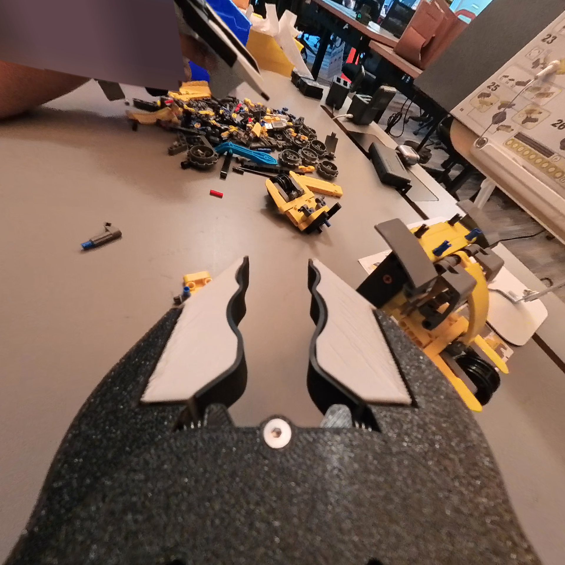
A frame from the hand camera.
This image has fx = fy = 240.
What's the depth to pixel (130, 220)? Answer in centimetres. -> around 23.8cm
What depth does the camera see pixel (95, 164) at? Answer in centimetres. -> around 26.5cm
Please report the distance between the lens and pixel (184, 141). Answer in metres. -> around 0.327m
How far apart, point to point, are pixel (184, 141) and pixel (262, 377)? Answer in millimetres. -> around 325mm
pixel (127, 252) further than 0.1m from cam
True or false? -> true
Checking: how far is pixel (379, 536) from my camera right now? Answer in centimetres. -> around 3.9cm
